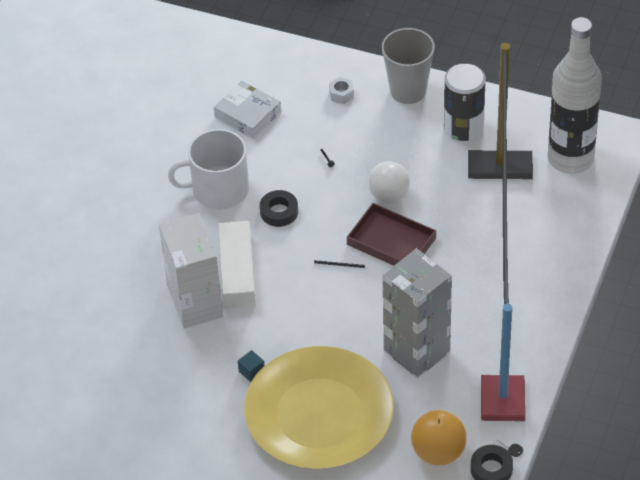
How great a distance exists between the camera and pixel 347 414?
10.853ft

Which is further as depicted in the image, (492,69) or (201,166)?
(492,69)

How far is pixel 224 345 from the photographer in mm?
3402

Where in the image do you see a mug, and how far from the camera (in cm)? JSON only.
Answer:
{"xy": [216, 169], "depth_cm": 362.5}

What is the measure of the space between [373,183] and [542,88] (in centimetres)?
140.1

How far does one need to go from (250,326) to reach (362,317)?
0.173 m

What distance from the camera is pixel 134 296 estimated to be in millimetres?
3468

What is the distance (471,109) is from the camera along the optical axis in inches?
141.28

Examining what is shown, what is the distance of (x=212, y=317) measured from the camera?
342.7cm

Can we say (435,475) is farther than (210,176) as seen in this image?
No

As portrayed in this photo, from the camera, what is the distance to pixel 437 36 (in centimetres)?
496.7

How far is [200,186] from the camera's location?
3.548 m

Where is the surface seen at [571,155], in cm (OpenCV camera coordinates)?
(40.2, -13.5, 356.5)

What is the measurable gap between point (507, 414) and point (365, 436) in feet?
0.696

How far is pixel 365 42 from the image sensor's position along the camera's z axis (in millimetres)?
4962

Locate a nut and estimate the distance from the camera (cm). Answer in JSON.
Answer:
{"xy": [341, 95], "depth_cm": 369.8}

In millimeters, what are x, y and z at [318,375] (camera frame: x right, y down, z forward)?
(-2, 204, 3353)

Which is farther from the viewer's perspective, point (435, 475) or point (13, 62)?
point (13, 62)

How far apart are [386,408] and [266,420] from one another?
0.585ft
